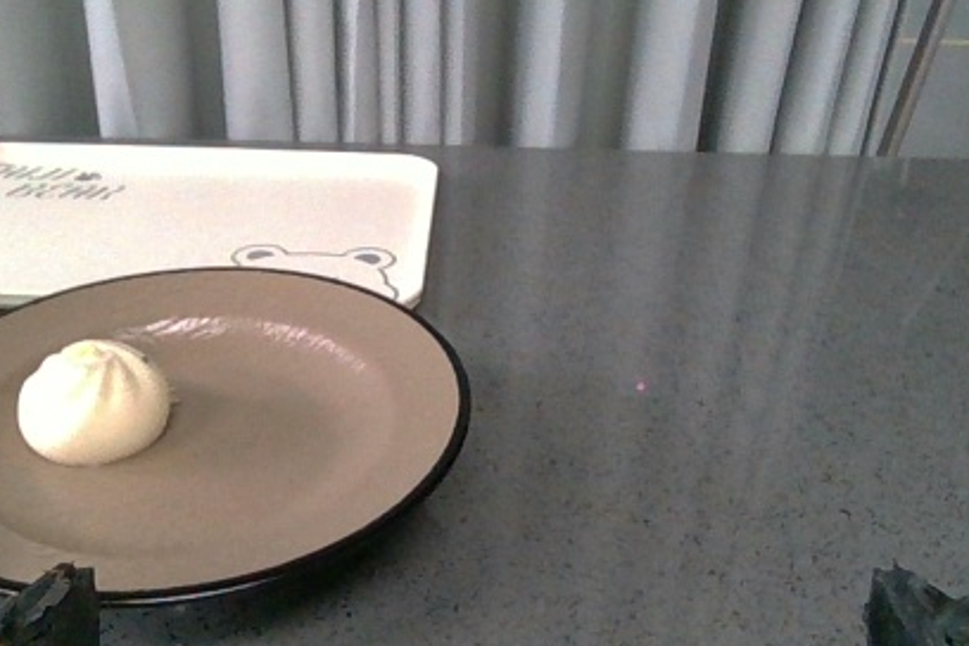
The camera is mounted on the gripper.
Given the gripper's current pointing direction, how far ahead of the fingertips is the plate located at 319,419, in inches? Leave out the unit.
10.0
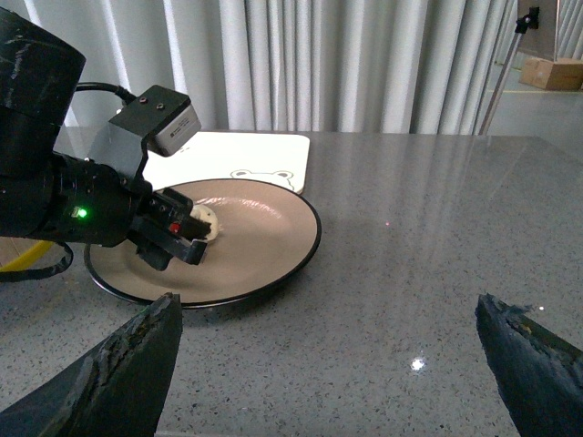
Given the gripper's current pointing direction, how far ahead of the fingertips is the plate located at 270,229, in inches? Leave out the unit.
10.4
